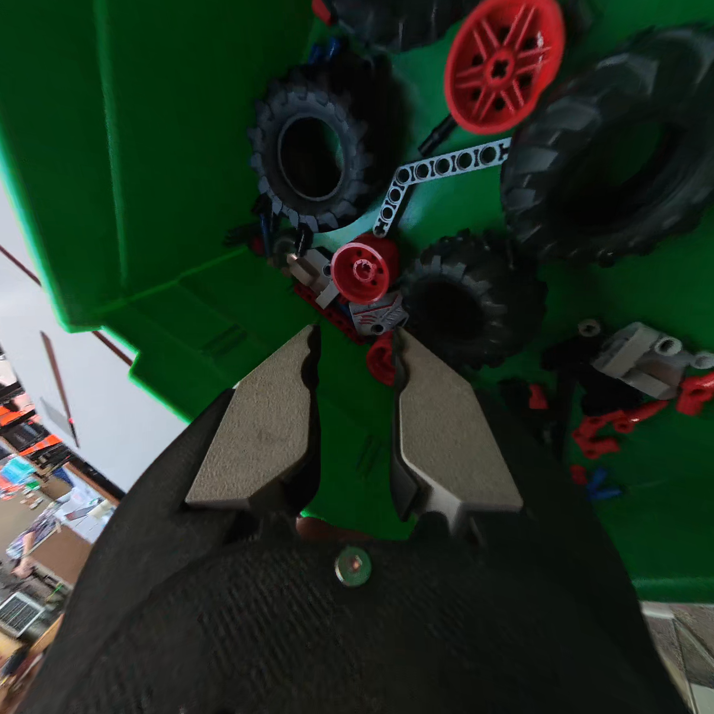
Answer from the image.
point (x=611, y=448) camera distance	0.15 metres.
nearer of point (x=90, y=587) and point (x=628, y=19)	Point (x=90, y=587).
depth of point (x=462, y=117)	0.09 metres.
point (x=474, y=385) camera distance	0.18 metres.
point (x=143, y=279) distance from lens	0.14 metres.
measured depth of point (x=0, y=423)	3.77 metres.
